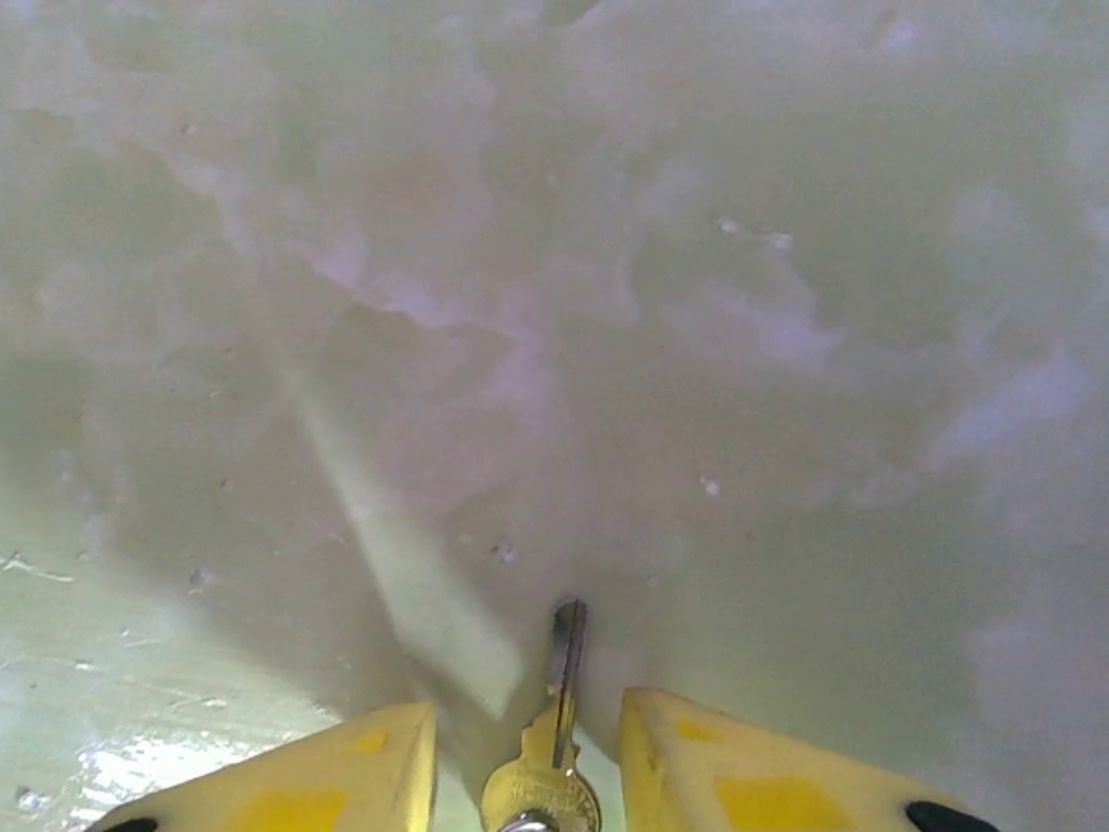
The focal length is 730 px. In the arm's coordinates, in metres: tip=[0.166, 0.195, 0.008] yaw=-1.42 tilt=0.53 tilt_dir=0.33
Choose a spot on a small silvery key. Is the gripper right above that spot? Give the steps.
Small silvery key: pixel (552, 748)
Where the gripper would land: (530, 731)
Offset right in the image ≈ 0.003 m
Offset up in the image ≈ -0.001 m
Image right, in the arm's axes = (cos(yaw), sin(yaw)) = (cos(-1.42), sin(-1.42)) = (0.150, -0.989)
Image up, in the arm's axes = (-sin(yaw), cos(yaw)) = (0.989, 0.150)
Move = offset right * image right + offset up * image up = 0.003 * (0.150, -0.989) + (-0.001) * (0.989, 0.150) = (-0.001, -0.003) m
Target = tip + move = (0.166, 0.195) + (-0.001, -0.003) = (0.165, 0.192) m
Length of the move = sqrt((-0.001)^2 + (-0.003)^2) = 0.003 m
Lined up (within 0.02 m)? 0.003 < 0.02, so yes
